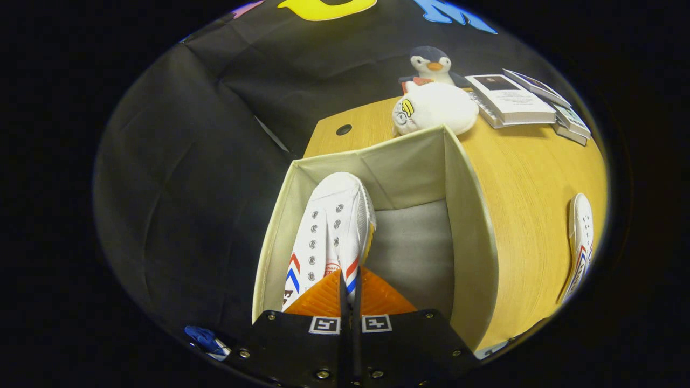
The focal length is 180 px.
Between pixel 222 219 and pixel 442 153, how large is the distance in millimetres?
737

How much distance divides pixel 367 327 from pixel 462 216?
156mm

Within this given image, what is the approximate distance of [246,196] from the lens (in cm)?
67.4

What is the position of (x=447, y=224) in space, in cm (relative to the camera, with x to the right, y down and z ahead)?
(15.3, 4.3, 24.4)

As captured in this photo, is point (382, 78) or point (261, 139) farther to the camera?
point (261, 139)

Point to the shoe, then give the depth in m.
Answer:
(332, 226), 0.154 m

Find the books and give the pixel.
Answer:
[509, 99]

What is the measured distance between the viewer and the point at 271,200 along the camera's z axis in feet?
2.608

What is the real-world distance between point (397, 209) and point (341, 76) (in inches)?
24.14

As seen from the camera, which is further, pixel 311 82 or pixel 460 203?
pixel 311 82

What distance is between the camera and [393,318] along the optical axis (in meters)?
0.065

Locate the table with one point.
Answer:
(533,177)

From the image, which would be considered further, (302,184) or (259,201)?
(259,201)

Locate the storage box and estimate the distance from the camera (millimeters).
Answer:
(469,215), 133 millimeters

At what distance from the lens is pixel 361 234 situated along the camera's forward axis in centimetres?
14.1

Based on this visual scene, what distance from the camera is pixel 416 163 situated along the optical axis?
18.9 centimetres

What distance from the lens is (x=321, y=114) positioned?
27.57 inches

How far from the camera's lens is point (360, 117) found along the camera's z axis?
53.1cm

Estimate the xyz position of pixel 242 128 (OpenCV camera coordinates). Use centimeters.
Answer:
(-48.9, -38.0, 63.9)

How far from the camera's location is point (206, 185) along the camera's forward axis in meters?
0.509

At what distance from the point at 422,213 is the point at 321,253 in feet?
0.646
